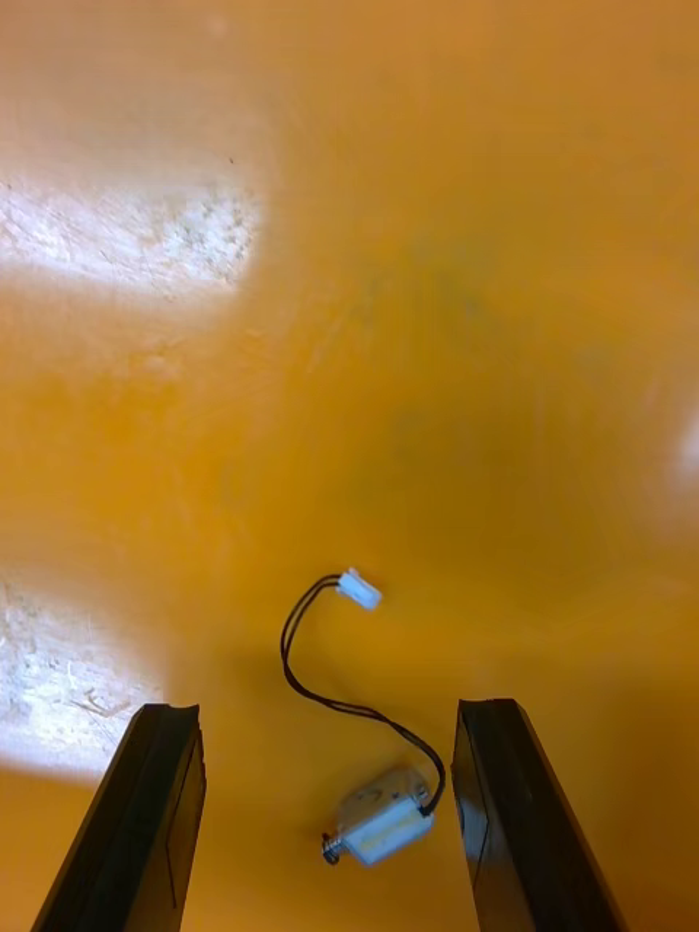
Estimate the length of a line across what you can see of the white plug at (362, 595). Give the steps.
Physical size: about 1.0 cm
Endpoints: (341, 577), (376, 606)
Apparent size = sqrt((376 - 341)^2 + (606 - 577)^2) = 45 px
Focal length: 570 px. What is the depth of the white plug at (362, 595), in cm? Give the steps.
Distance from the camera = focal length * physical size / apparent size = 570 * 1.0 / 45 = 12.7 cm
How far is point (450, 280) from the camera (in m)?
0.112
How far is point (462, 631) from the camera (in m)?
0.127
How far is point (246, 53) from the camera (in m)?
0.104
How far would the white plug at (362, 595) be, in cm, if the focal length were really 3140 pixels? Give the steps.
Distance from the camera = focal length * physical size / apparent size = 3140 * 1.0 / 45 = 69.8 cm
